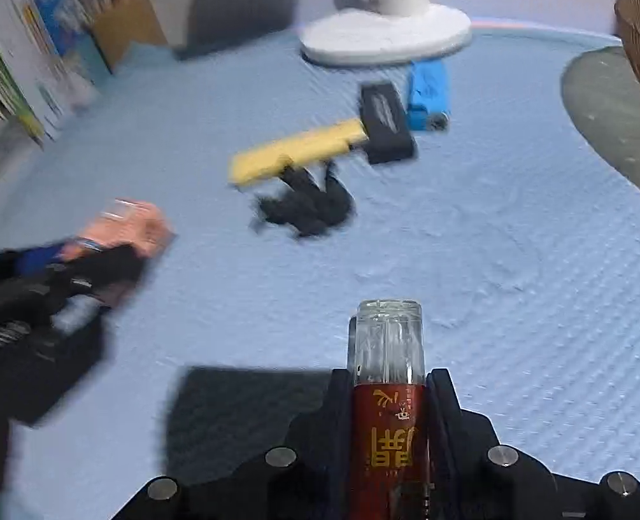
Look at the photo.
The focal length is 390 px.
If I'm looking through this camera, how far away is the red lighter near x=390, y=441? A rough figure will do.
9 cm
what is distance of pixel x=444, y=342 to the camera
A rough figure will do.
13 cm
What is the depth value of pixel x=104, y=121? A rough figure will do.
37 cm
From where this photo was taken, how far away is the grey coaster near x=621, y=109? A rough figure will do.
19 cm
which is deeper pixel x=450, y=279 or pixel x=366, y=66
Pixel x=366, y=66
